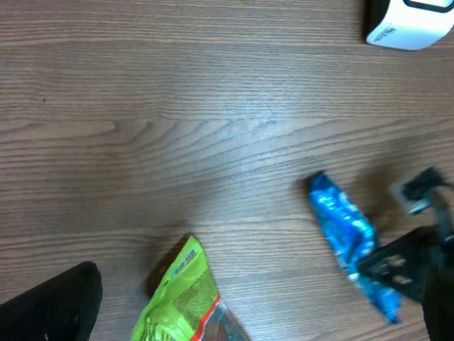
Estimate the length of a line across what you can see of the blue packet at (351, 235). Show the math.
Real span ~ 19.3 cm
Opposite edges: (317, 173), (398, 320)
Apparent span = sqrt((398 - 317)**2 + (320 - 173)**2) = 168 px
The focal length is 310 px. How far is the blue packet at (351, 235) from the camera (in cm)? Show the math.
Depth = focal length * real span / apparent span = 310 * 19.3 / 168 = 35.6 cm
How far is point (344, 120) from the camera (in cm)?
40.0
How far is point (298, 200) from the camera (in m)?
0.39
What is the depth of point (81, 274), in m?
0.09
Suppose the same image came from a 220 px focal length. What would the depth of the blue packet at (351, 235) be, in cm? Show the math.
Depth = focal length * real span / apparent span = 220 * 19.3 / 168 = 25.3 cm
